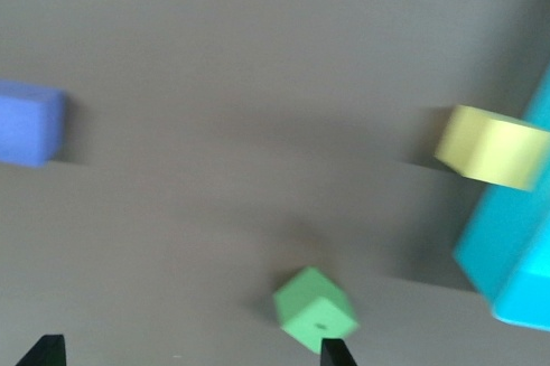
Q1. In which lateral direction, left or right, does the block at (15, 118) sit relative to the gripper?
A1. Left.

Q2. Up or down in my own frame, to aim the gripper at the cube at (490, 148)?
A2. Up.

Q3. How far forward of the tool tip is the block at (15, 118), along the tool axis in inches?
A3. 8.9 inches.

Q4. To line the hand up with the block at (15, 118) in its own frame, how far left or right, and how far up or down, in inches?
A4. 6.7 inches left / 3.8 inches up.

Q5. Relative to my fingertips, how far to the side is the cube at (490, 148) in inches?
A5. 10.3 inches right.

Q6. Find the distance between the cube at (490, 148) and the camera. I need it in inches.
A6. 15.9 inches.

